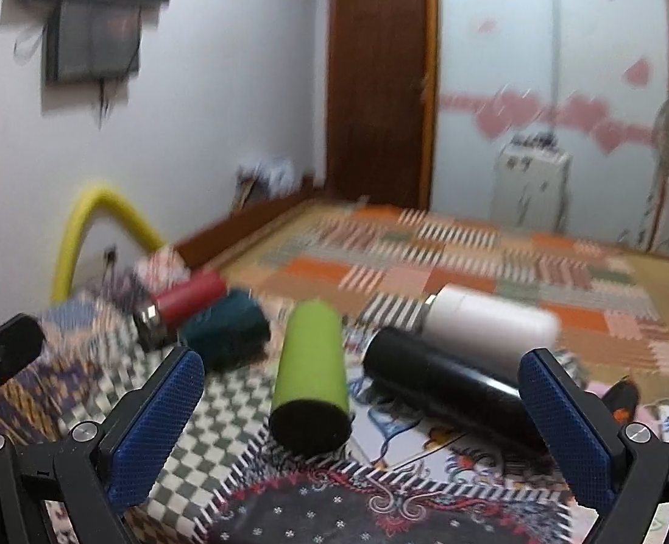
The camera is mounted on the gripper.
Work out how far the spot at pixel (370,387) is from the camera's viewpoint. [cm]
The camera is 36.8 centimetres from the spot at pixel (370,387).
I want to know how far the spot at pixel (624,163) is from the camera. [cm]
164.0 centimetres from the camera.
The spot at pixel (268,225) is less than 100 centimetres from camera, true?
No
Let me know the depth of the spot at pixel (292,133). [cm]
Looks like 264.1 centimetres.
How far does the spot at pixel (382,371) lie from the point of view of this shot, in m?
Roughly 0.333 metres.
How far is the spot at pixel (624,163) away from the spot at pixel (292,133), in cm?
The distance is about 226.5 centimetres.
